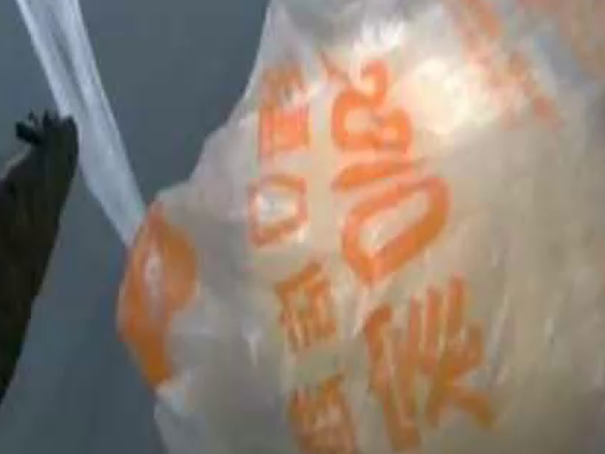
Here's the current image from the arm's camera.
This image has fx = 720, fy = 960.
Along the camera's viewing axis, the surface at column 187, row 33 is 197mm out.
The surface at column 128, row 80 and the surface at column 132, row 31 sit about 15mm from each other.
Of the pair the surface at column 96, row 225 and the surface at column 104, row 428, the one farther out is the surface at column 96, row 225.
